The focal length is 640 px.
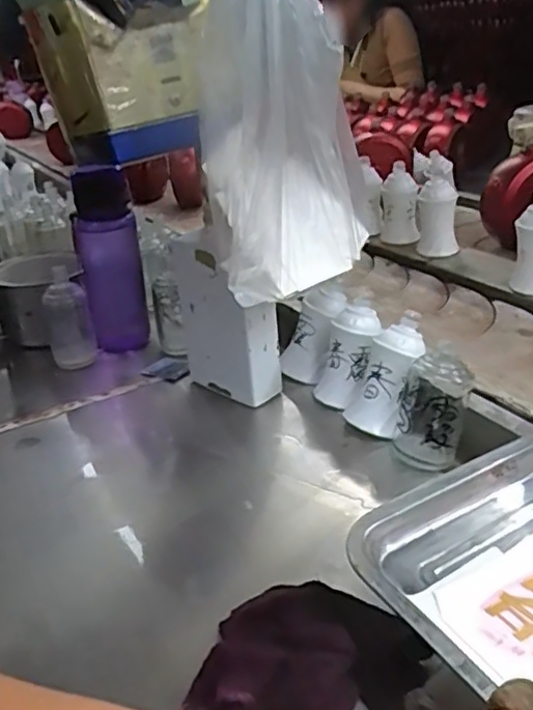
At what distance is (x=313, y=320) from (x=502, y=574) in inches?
14.47

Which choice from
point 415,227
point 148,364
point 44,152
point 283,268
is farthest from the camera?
point 44,152

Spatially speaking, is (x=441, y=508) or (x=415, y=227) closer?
(x=441, y=508)

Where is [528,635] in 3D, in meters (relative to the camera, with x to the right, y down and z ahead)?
(0.141, 0.151, 0.352)

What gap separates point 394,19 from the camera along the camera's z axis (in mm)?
2076

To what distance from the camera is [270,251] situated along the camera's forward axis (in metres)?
0.517

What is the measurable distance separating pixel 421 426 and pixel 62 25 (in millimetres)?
464

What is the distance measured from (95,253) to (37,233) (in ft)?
1.006

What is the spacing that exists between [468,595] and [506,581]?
1.05 inches

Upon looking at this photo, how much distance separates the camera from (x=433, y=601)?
0.376m

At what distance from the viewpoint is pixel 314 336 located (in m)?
0.707

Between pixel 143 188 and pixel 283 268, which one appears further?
pixel 143 188

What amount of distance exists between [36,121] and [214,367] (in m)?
2.264

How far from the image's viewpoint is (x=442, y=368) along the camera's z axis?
56.8 centimetres

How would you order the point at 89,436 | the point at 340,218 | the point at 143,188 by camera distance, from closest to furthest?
the point at 340,218, the point at 89,436, the point at 143,188

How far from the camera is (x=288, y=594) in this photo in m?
0.425

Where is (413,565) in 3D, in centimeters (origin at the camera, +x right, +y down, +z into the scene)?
(9.2, 13.1, 40.7)

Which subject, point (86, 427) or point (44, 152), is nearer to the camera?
point (86, 427)

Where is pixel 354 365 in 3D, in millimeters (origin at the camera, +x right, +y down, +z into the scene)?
(91, 10, 669)

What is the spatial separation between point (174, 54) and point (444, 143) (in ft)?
3.185

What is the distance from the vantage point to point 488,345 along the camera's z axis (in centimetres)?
68.5

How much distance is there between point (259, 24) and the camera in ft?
1.617

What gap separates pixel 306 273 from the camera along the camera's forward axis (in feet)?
1.819
